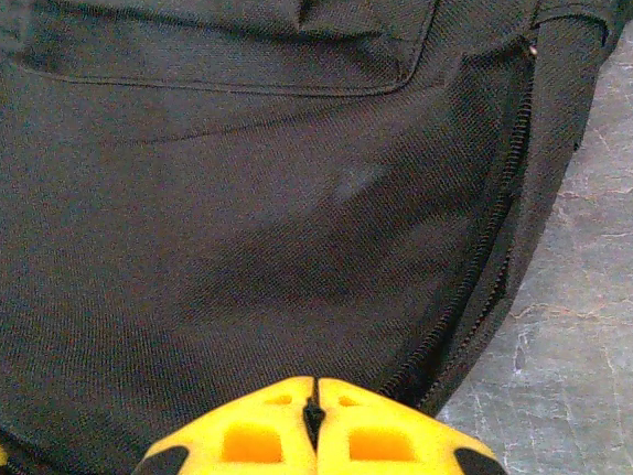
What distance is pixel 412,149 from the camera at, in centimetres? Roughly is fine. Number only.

15

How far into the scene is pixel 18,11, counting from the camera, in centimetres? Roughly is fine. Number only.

21

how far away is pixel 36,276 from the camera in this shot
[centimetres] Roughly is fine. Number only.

17

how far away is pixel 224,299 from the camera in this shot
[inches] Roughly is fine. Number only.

6

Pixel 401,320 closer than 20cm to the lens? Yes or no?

Yes.

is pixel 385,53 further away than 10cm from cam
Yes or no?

Yes.

